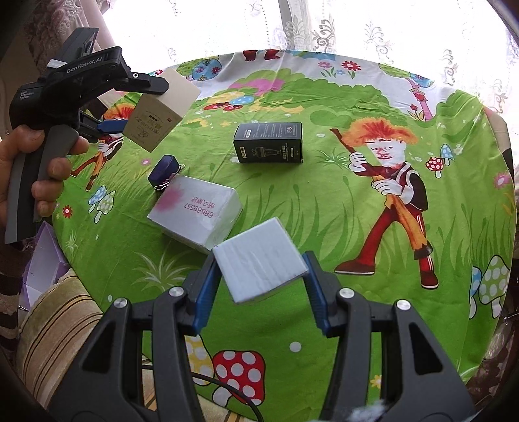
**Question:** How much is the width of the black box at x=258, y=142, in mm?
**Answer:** about 51 mm

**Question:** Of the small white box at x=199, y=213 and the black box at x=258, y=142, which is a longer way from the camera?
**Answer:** the black box

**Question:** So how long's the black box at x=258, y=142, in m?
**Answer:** about 0.082 m

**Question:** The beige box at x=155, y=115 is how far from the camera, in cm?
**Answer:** about 16.5 cm

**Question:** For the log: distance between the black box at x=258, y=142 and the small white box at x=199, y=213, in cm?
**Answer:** about 10.9 cm

